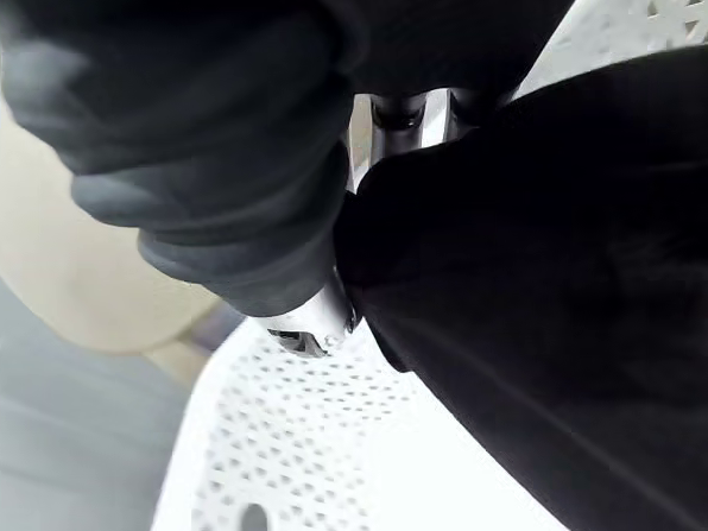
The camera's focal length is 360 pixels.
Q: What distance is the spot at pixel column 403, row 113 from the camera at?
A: about 10.9 cm
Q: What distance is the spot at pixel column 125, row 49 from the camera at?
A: about 3.7 cm
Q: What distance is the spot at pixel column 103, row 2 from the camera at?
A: about 3.5 cm
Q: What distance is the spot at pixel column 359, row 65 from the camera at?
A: about 6.5 cm
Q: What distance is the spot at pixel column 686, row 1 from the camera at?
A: about 12.8 cm
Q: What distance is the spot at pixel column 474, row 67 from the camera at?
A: about 7.7 cm
